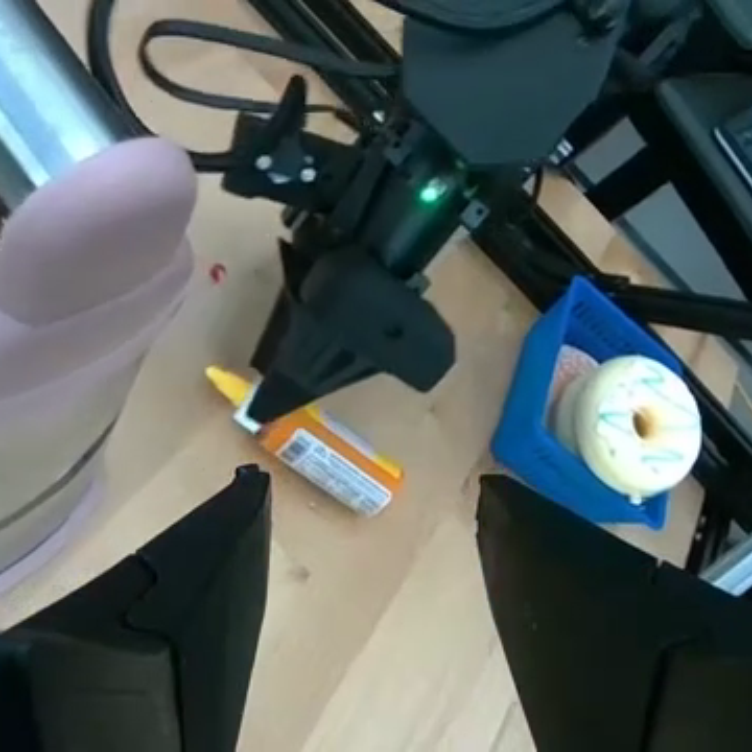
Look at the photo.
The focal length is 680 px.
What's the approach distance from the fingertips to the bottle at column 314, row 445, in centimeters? Approx. 23.1cm.
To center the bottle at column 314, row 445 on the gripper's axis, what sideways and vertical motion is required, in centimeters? 0.8cm left; 9.9cm down.
